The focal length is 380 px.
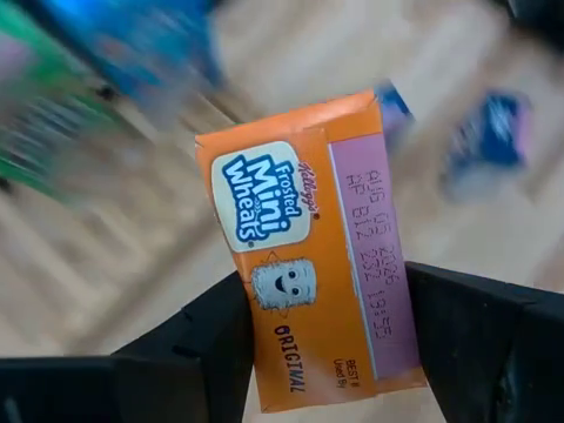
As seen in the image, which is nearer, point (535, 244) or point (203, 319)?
point (203, 319)

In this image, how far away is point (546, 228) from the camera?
453mm

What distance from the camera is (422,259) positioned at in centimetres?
44.5

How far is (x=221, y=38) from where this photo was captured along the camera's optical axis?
0.527 m

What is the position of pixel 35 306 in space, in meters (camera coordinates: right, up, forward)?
(-0.175, -0.067, 0.272)

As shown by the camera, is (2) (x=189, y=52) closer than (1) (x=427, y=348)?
No

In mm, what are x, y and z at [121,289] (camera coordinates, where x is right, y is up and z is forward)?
(-115, -56, 276)

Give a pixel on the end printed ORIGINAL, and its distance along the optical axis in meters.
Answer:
(295,358), 0.091 meters

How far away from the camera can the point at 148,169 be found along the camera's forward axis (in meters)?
0.298

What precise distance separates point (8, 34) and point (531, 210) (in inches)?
20.69

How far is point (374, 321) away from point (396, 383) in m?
0.017

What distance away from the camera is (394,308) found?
89 millimetres

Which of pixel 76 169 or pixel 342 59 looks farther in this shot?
pixel 342 59

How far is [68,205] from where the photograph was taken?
0.291m

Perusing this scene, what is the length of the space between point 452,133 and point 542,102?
13.6 cm

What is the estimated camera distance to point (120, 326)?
10.60 inches

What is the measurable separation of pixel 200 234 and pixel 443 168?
1.088ft

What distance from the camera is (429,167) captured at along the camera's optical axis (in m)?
0.475
